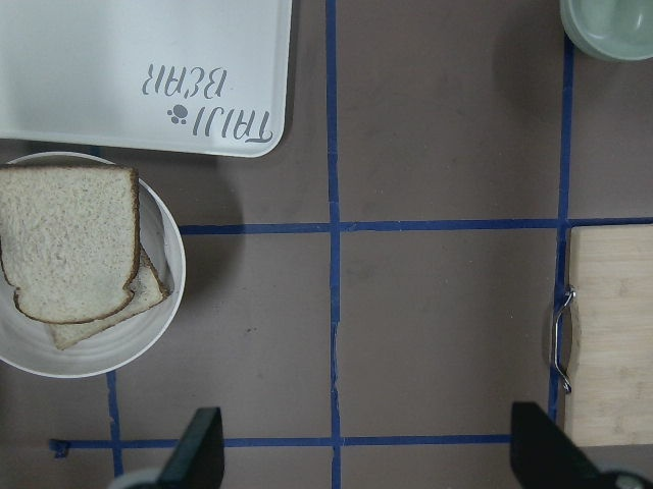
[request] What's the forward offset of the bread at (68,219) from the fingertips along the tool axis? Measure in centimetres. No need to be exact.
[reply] 24 cm in the pointing direction.
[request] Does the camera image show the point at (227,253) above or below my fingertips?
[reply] In the camera image, the point at (227,253) is above the fingertips.
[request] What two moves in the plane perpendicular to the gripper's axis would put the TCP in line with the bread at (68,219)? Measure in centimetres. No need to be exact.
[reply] In the gripper's own frame, pointing the fingers straight at the bread at (68,219) calls for a shift of 23 cm to the left and 5 cm up.
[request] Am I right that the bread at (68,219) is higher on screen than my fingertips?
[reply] Yes.
